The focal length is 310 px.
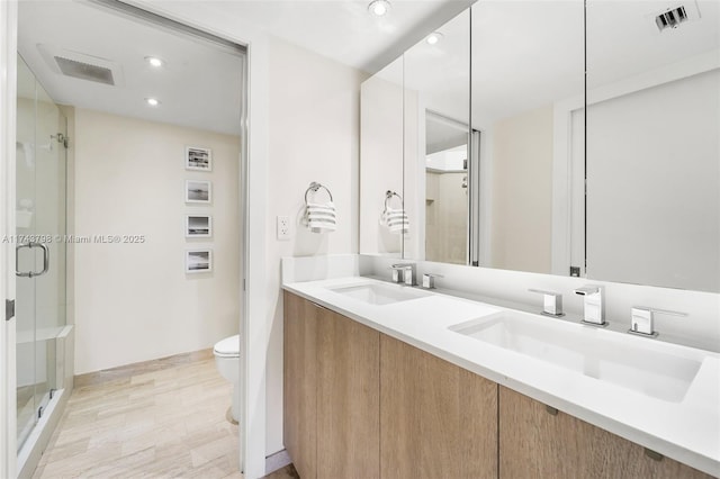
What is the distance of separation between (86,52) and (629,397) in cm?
257

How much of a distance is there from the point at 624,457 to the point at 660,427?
67 mm

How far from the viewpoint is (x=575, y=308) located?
3.43 feet

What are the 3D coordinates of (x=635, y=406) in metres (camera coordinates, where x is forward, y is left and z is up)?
(0.48, -0.43, -0.26)

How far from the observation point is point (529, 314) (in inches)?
40.7

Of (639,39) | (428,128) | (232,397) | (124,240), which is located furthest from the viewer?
(124,240)

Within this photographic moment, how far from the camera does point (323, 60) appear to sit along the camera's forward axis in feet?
5.79

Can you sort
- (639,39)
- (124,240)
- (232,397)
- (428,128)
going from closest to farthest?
1. (639,39)
2. (428,128)
3. (232,397)
4. (124,240)

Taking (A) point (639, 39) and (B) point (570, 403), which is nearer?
(B) point (570, 403)

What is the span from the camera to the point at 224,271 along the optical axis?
119 inches

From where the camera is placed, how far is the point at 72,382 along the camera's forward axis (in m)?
2.32

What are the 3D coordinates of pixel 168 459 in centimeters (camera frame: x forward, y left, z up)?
(162, 101, -116)

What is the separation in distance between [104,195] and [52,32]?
51.2 inches

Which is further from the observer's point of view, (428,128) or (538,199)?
(428,128)

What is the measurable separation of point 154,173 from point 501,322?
290 centimetres

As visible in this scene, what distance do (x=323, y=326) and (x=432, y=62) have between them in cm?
135

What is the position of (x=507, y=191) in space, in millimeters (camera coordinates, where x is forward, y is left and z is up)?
(1267, -609, 197)

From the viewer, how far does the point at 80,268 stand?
2389mm

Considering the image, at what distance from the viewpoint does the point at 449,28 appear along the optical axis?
1.37 m

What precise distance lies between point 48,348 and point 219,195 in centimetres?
164

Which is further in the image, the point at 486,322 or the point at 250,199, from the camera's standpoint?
the point at 250,199

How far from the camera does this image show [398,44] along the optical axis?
5.45 ft

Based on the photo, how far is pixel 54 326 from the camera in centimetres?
208
